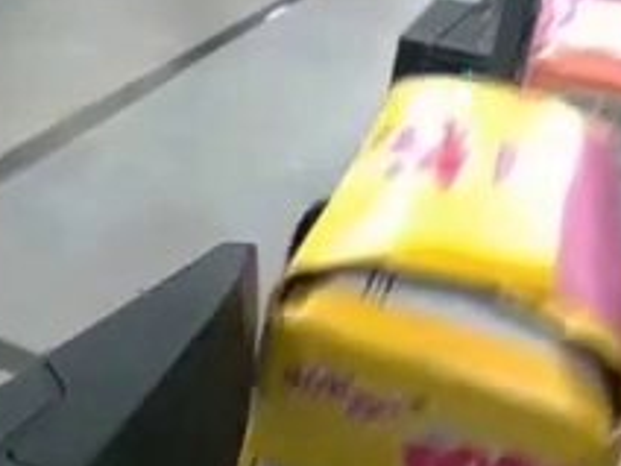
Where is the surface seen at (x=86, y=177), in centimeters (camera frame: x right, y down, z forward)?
(-57.0, -14.8, 248.5)

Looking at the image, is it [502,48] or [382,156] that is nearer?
[382,156]

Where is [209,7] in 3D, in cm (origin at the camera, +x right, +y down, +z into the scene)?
(-40.6, -91.5, 381.5)

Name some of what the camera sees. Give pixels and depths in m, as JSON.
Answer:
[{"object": "yellow box", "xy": [452, 367], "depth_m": 0.089}]

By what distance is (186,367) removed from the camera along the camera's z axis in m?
0.08

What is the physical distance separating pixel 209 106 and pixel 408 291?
115.38 inches

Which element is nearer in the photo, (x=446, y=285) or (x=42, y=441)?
(x=42, y=441)

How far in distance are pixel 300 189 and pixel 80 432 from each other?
2.53m

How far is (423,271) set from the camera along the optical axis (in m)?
0.09

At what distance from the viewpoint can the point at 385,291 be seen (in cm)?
9.3

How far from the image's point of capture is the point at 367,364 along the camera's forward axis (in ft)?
0.30

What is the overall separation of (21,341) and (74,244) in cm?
37.2

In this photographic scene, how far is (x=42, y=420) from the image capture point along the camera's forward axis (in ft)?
0.23

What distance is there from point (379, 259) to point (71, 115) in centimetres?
280.0

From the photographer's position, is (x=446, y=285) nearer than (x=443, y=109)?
Yes

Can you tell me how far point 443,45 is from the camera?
2230 mm

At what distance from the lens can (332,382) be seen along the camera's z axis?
9.4cm

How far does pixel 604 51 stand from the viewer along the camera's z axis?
193 millimetres
